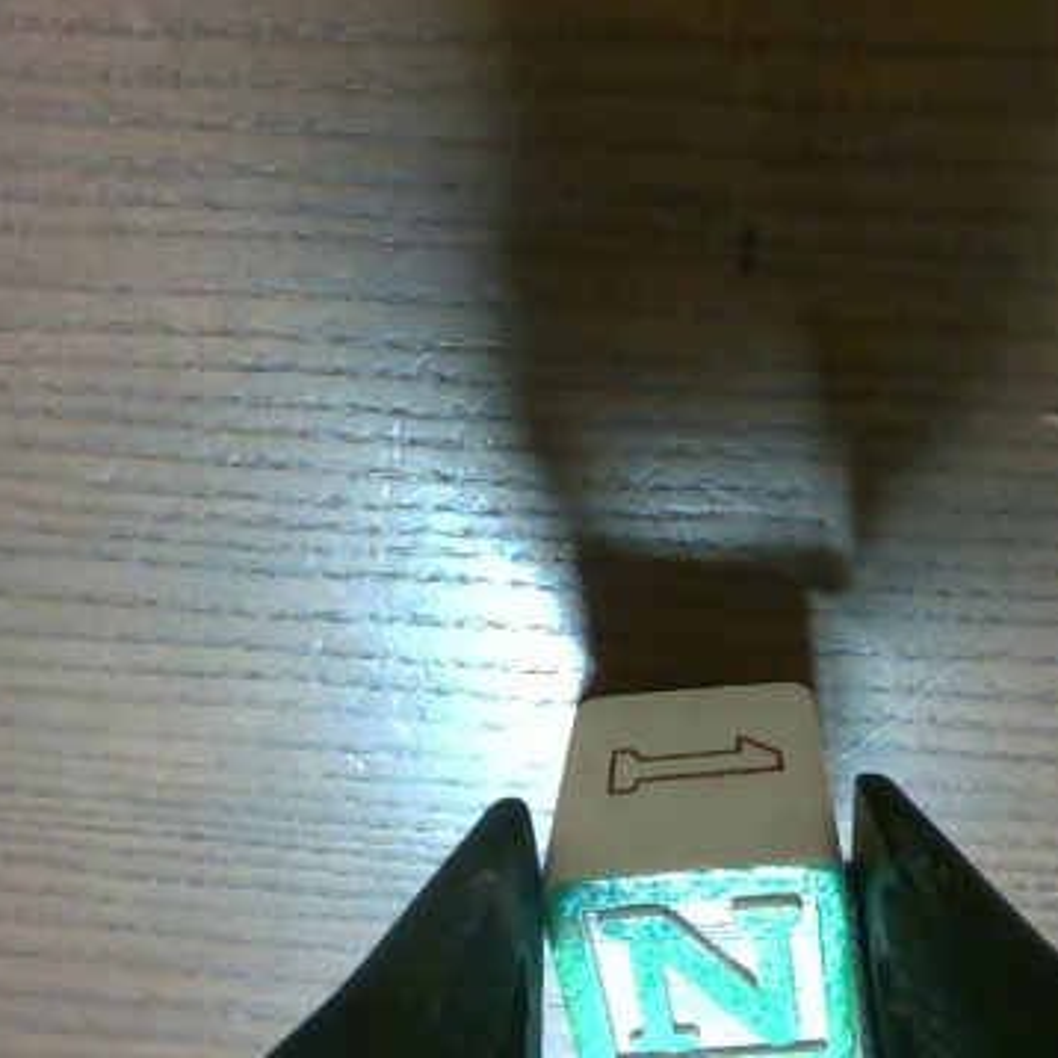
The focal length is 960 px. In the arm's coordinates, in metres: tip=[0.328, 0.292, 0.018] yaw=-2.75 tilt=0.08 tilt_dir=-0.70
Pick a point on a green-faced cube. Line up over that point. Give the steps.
Green-faced cube: pixel (698, 926)
Where the gripper would land: (665, 873)
Error right in the picture ≈ 0.004 m
Error up in the picture ≈ -0.001 m
Picture right, in the arm's axes = (cos(yaw), sin(yaw)) = (cos(-2.75), sin(-2.75)) = (-0.924, -0.382)
Picture up, in the arm's axes = (-sin(yaw), cos(yaw)) = (0.382, -0.924)
Move = error right × picture right + error up × picture up = 0.004 × (-0.924, -0.382) + (-0.001) × (0.382, -0.924) = (-0.004, -0.001) m
Goal = tip + move = (0.328, 0.292) + (-0.004, -0.001) = (0.324, 0.291) m
Length of the move = √((-0.004)² + (-0.001)²) = 0.004 m
Lined up to begin with (within 0.02 m)? 0.004 < 0.02, so yes
